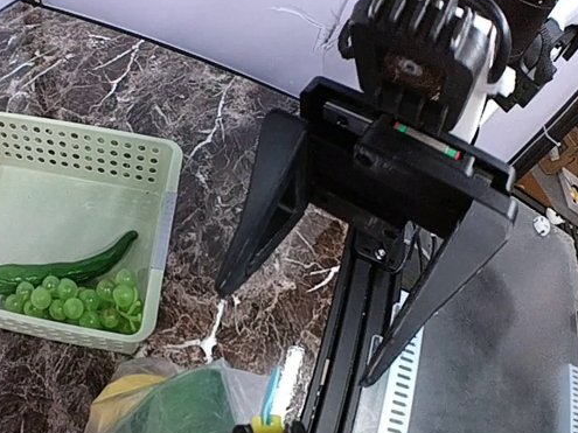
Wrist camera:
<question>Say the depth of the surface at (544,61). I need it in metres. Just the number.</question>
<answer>0.220</answer>
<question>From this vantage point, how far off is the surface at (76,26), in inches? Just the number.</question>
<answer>22.3</answer>
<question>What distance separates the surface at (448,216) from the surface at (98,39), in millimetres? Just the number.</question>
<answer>629</answer>
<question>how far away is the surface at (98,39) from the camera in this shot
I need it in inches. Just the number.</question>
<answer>22.2</answer>
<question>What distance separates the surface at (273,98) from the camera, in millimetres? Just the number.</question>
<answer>613</answer>
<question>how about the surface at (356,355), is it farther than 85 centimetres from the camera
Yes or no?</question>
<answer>No.</answer>
